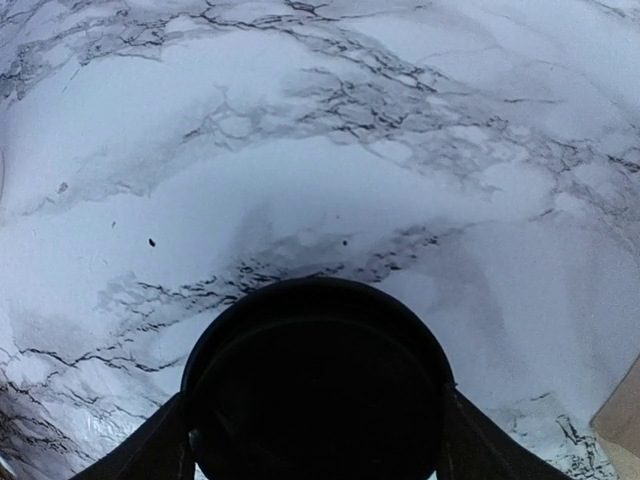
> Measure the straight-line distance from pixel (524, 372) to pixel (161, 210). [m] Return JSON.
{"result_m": 0.141}
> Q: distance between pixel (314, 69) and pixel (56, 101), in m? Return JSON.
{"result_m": 0.120}
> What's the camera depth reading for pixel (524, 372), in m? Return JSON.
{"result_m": 0.100}
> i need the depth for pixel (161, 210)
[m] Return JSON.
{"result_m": 0.113}
